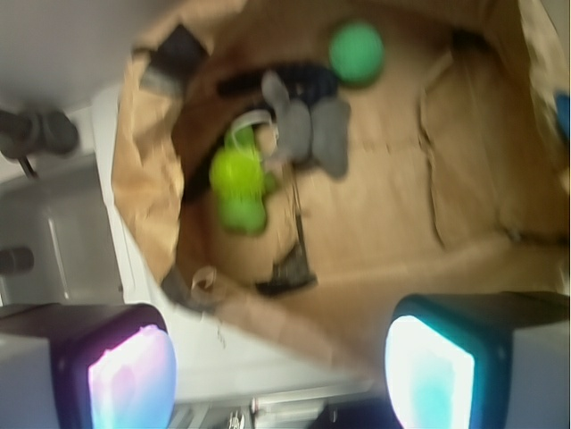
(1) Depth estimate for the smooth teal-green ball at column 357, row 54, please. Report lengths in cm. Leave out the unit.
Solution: 21.0
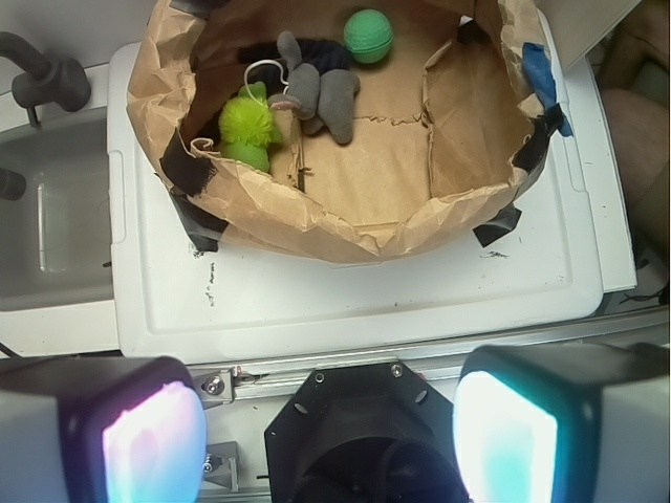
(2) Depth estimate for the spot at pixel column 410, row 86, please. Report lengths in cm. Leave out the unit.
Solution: 29.4
